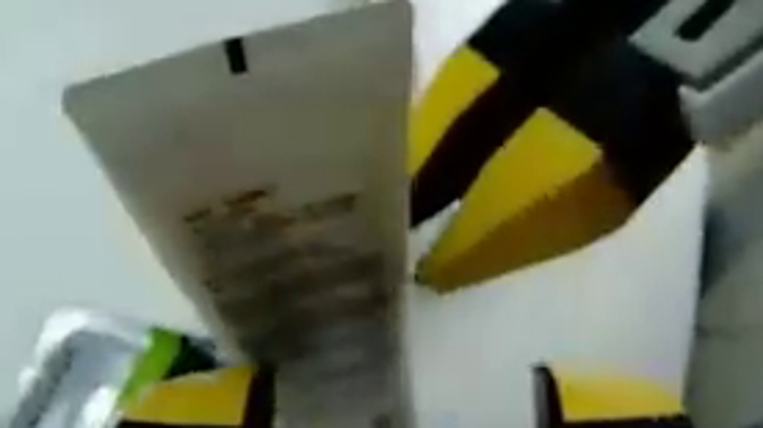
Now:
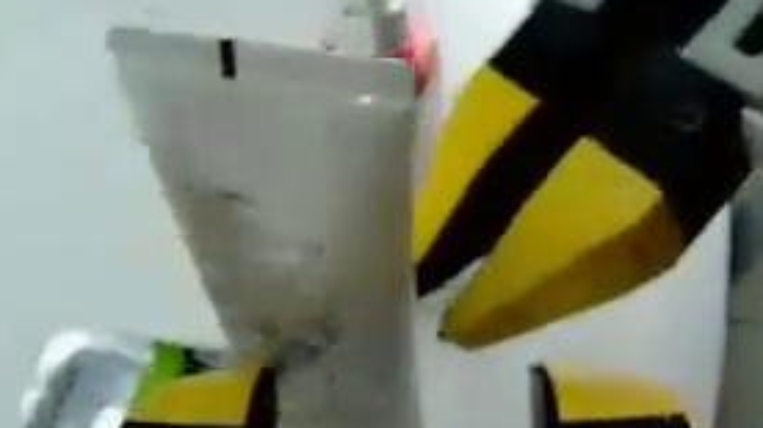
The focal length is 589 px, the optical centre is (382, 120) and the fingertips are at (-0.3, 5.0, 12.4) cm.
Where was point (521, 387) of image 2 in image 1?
[520, 381]
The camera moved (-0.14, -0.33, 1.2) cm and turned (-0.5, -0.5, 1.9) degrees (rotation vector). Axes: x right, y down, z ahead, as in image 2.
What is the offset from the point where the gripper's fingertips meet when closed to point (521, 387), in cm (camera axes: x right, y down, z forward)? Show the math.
In image 1: (520, 381)
Lens distortion: too large to triangulate
Estimated depth ≈ 22.0 cm
Right of the camera ≈ 5.7 cm
Down from the camera ≈ 11.0 cm
From the fingertips = (right, down, depth) - fingertips = (5.7, 11.0, 22.0) - (-0.3, 5.0, 12.4) = (6.0, 6.0, 9.6) cm
If I closed now, would that point be between the fingertips? no
